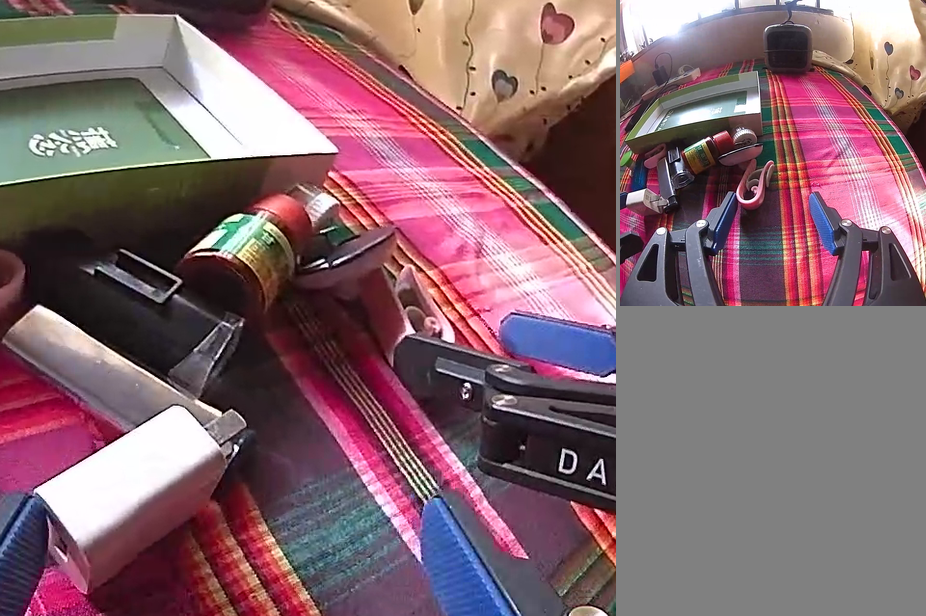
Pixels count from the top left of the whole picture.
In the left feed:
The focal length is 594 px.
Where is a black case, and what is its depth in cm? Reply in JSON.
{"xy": [127, 305], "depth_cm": 17.1}
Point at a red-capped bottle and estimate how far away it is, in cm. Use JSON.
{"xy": [245, 251], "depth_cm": 18.3}
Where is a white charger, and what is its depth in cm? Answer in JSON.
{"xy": [136, 491], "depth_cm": 12.0}
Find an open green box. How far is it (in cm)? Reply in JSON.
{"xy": [0, 152], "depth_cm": 23.1}
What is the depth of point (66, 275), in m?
0.175
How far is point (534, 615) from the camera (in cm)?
7.3
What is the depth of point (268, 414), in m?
0.184
